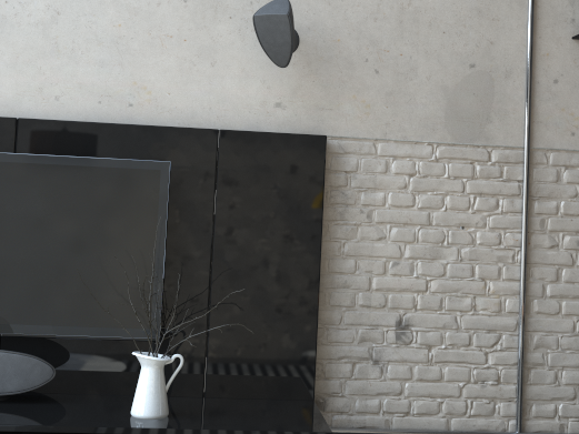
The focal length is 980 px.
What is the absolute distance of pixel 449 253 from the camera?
4.55 metres

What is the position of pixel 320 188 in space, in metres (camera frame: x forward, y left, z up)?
(4.40, -0.14, 0.13)

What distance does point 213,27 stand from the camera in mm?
4434

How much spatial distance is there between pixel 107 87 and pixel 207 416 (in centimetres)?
151

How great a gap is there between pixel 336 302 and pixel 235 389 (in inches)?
23.2

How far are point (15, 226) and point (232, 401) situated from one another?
119 centimetres

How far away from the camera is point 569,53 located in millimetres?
4593

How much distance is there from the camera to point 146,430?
374 centimetres

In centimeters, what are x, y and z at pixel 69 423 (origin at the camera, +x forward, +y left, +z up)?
(376, 82, -76)

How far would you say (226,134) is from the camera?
172 inches

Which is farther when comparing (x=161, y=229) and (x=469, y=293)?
(x=469, y=293)

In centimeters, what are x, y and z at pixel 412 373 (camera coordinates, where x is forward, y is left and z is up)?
(455, -56, -71)

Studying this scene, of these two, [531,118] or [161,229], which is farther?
[531,118]

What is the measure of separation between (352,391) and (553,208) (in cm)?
126

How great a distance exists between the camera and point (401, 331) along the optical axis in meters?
4.54

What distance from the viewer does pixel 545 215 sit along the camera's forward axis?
4.60m

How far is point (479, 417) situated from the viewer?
4.58 metres

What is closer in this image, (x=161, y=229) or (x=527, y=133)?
(x=161, y=229)

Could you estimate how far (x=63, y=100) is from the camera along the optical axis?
172 inches

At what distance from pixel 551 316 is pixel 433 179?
845 mm

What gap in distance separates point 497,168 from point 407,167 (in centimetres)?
43
